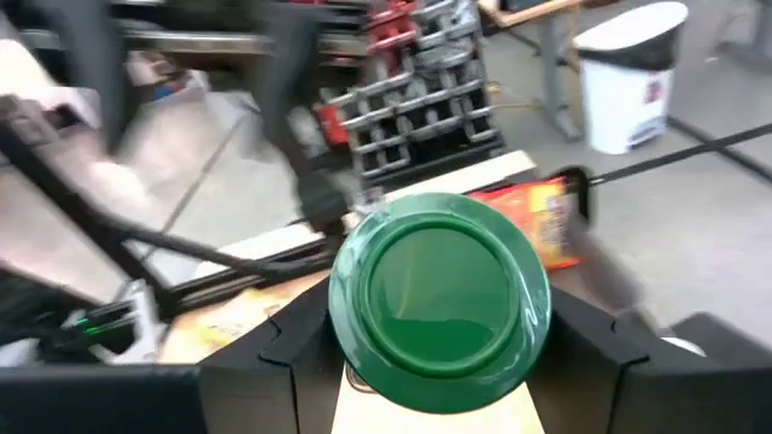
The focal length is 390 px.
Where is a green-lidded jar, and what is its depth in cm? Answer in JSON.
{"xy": [440, 308], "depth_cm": 7.6}
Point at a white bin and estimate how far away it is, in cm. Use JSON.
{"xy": [625, 48], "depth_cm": 172.4}
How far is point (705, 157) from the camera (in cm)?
189.2
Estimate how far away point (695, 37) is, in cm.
293.2
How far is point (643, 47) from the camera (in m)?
1.713
